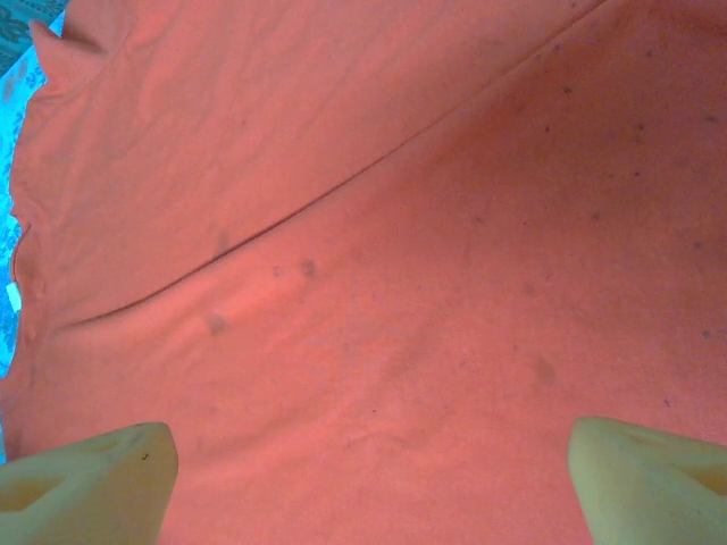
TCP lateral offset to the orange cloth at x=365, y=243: 0.001 m to the left
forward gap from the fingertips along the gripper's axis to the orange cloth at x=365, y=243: 0.130 m
